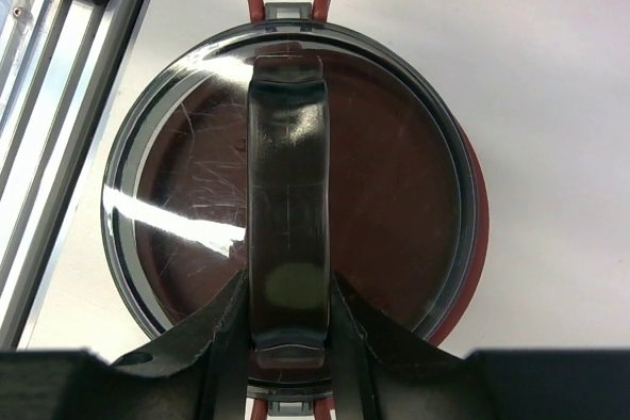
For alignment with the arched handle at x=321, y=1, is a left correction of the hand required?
no
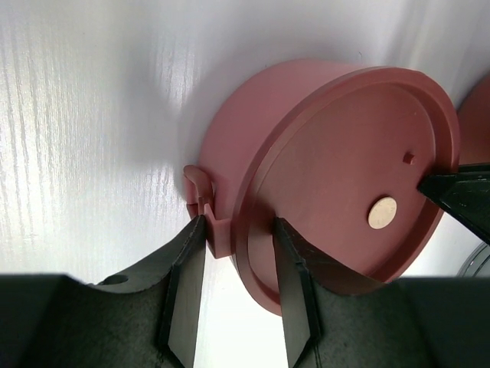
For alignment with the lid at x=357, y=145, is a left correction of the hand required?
no
